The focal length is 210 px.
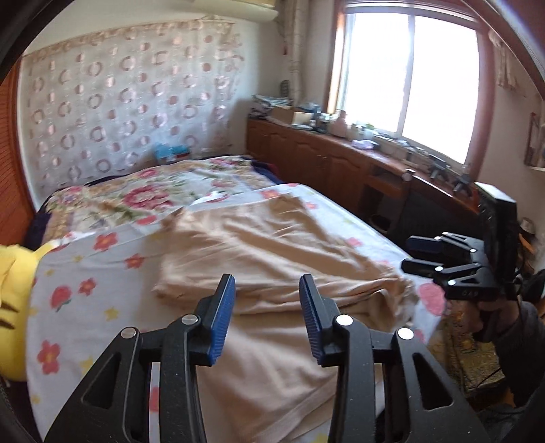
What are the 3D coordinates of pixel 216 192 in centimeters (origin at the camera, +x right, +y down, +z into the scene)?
(-25.1, -18.5, 102.7)

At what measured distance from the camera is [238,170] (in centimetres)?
130.4

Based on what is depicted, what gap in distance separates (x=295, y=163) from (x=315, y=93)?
799 millimetres

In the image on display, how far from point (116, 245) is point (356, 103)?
6.554 ft

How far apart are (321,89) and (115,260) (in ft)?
6.827

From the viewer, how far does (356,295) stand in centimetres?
24.9

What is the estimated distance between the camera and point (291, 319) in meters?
0.242

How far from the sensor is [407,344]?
2.27 inches

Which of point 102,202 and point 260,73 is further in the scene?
point 260,73

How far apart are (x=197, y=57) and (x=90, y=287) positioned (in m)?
2.051

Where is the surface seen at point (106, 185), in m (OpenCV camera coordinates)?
(-0.974, -0.270, 0.989)

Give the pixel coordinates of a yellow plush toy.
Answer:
(14, 290)

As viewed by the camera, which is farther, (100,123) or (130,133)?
(130,133)

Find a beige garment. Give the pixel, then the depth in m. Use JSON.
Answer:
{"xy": [273, 245], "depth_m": 0.351}

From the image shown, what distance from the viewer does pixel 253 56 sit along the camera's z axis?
164.7 centimetres

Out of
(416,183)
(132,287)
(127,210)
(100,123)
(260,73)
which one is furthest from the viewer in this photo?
(260,73)

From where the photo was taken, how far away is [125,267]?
27.4 cm

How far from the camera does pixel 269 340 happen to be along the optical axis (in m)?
0.220

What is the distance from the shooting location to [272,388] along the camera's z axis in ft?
0.565

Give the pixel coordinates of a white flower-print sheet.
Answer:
(85, 273)
